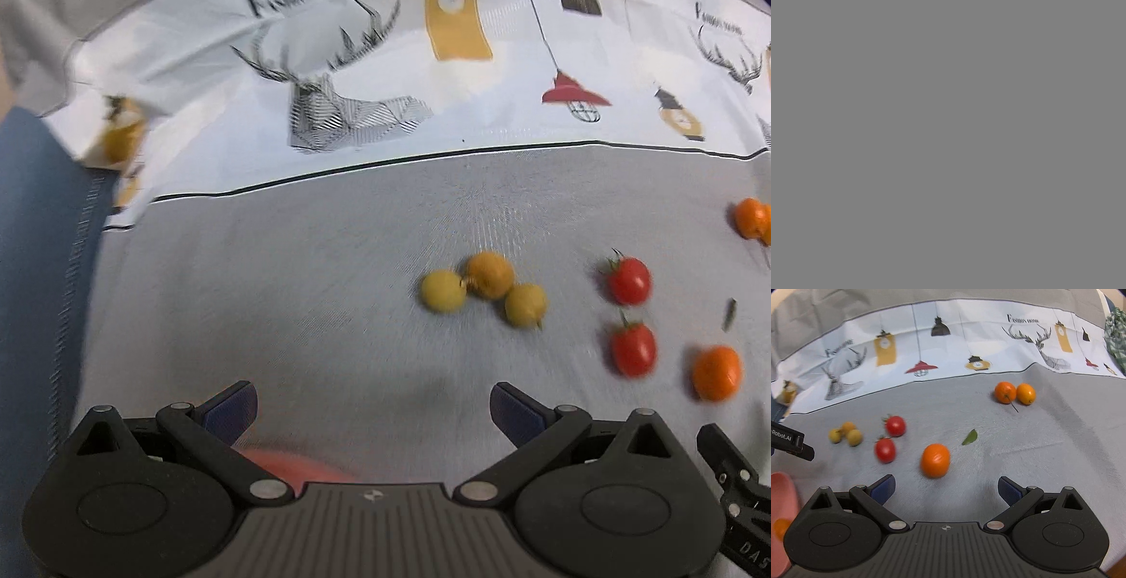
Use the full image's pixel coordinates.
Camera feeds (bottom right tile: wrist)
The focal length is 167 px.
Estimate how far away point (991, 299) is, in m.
0.387
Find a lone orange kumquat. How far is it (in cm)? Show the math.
Position in the image: (935, 460)
Opposite edges: (935, 443), (935, 478)
Size in pixels = 478 − 443 = 35 px
Real size ≈ 4.0 cm
Depth = focal length × real size / size in pixels = 167 × 4.0 / 35 = 19.1 cm
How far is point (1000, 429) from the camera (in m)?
0.238
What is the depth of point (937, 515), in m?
0.163
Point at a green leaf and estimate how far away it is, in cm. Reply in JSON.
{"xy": [970, 437], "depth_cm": 23.3}
